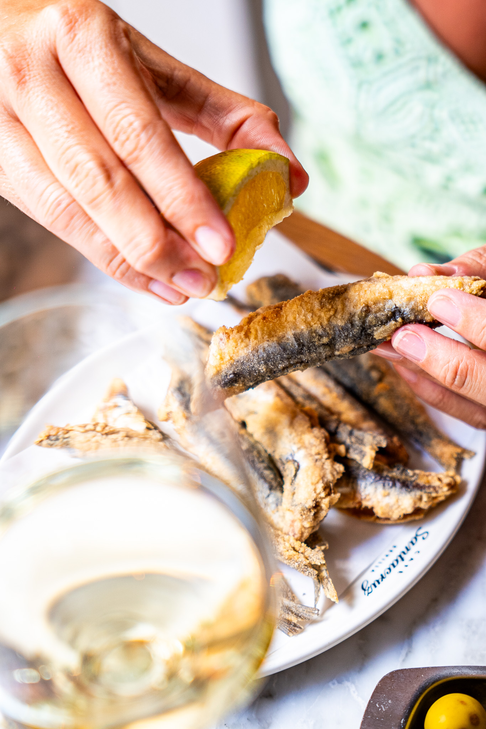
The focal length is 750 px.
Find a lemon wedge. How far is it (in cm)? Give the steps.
Position in the image: (246, 203)
Edges: (223, 298), (254, 149)
Size in the image = sqrt((254 - 223)**2 + (298 - 149)**2) = 152 px
Actual size ~ 5.3 cm
Distance from the camera = focal length * actual size / size in the image = 750 * 5.3 / 152 = 26.2 cm
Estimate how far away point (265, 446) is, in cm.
34.5
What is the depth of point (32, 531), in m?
0.21
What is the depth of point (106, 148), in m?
0.23
